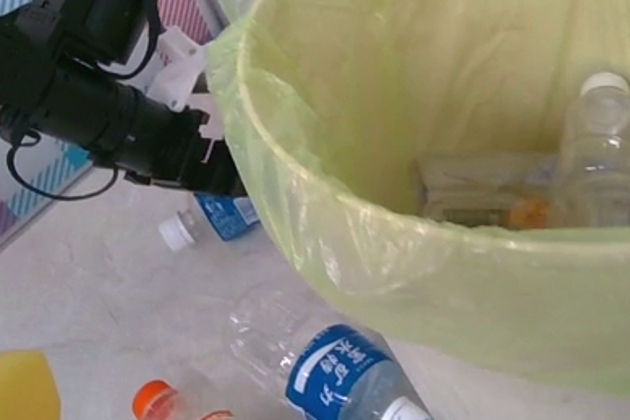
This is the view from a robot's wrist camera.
**On the screen, to get to the bin at x=434, y=12, which vertical direction does the bottle at x=614, y=174 need to take?**
Up

**If the robot's other arm moved the bin at x=434, y=12 into line with this gripper, toward which side of the image would it move it?**
Left

**Horizontally, is the gripper to the left or right of the bottle at x=614, y=174 in the frame?**
Left

**Does pushing the gripper 30 cm ahead make its fingertips overshoot the bottle at x=614, y=174? Reply YES or NO.**
YES

